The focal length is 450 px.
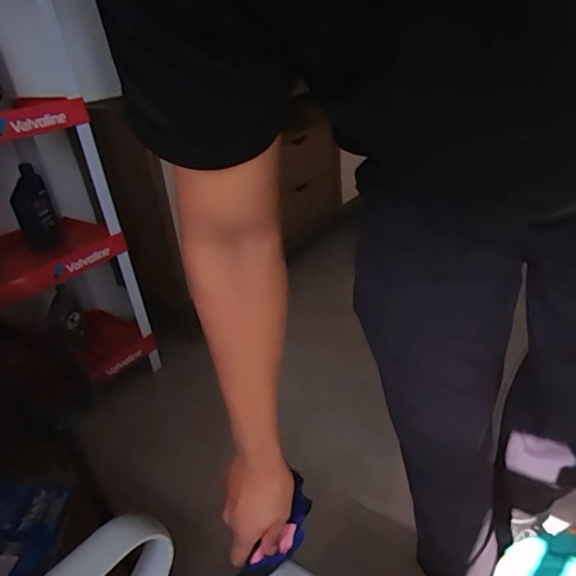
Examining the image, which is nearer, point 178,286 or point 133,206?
point 133,206

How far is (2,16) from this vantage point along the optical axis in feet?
3.808

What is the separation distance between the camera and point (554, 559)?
50.6 cm

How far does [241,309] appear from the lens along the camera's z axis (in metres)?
0.403

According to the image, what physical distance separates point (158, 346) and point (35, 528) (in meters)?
0.694

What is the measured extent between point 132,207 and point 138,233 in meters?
0.077

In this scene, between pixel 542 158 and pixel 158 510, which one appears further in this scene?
pixel 158 510

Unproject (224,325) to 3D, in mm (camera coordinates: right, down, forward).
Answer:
(-58, 34, 407)

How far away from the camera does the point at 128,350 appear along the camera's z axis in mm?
1437

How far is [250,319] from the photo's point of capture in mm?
409

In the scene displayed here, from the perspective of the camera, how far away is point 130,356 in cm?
140.3

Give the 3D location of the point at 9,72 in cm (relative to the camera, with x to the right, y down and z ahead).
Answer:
(-70.5, -54.4, 116.0)

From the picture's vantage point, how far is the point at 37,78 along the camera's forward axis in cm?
116.2

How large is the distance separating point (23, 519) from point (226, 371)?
706mm

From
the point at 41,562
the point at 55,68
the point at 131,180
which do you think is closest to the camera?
the point at 41,562

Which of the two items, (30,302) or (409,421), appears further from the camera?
(30,302)

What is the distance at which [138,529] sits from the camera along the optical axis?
0.415 meters

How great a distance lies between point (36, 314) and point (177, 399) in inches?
18.68

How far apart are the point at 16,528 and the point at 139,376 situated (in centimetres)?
59.5

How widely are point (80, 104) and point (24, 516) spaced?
3.081 ft

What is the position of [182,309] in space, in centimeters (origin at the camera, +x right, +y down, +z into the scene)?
(-35.9, 7.6, 152.5)

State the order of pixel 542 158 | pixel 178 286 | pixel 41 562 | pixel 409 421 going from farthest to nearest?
pixel 178 286, pixel 41 562, pixel 409 421, pixel 542 158

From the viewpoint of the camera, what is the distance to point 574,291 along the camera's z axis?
0.505 meters
